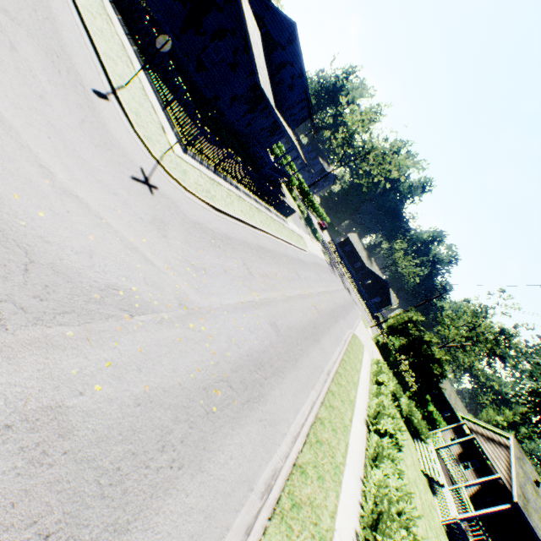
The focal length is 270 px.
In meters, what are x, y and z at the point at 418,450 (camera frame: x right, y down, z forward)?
(11.87, 14.52, 21.77)

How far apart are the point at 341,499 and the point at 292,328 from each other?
238 inches

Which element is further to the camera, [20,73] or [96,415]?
[20,73]

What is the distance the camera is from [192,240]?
8539 millimetres

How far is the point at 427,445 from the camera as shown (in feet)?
78.2

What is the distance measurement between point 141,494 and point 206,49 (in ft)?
80.3

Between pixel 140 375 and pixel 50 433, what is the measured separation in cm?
146

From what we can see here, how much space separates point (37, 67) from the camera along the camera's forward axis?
6496 mm

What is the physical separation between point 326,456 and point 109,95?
13629mm

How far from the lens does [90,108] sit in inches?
294

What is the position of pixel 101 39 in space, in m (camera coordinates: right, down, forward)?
(-6.52, -8.94, 10.46)

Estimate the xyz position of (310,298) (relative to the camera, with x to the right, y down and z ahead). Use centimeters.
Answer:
(270, 191, 1822)

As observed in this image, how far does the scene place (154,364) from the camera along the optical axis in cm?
496

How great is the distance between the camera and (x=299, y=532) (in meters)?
5.79

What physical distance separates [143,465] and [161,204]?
6472 mm

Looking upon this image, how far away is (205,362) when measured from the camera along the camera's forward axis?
6184mm

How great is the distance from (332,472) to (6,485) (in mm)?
8308

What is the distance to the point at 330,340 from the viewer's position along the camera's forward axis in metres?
17.0

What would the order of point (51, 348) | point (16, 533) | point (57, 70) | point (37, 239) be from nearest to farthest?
point (16, 533)
point (51, 348)
point (37, 239)
point (57, 70)

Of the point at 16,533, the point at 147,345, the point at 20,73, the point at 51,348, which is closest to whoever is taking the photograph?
the point at 16,533

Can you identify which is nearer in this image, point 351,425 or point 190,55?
point 351,425

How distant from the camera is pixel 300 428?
8.31 metres

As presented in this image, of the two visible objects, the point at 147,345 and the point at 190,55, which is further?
the point at 190,55
